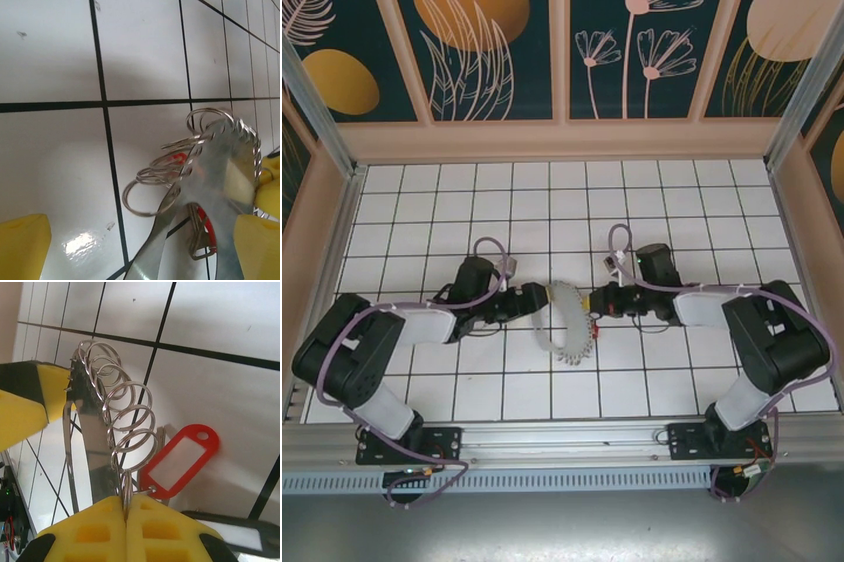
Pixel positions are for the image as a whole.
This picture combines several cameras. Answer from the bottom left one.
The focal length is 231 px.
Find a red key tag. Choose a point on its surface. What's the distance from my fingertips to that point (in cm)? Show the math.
Where the fingertips would meet: pixel (126, 509), depth ≈ 9.3 cm
Red key tag: pixel (180, 460), depth ≈ 12.6 cm
Forward = object depth − fingertip depth = 12.6 − 9.3 = 3.3 cm
Right of the fingertips ≈ 3.0 cm
Down from the fingertips ≈ -1.5 cm
Straight-line distance = √(forward² + right² + down²) = √(3.3² + 3.0² + (-1.5)²) = 4.7 cm
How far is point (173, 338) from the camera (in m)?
0.151
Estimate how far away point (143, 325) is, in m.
0.177
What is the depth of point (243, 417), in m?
0.112
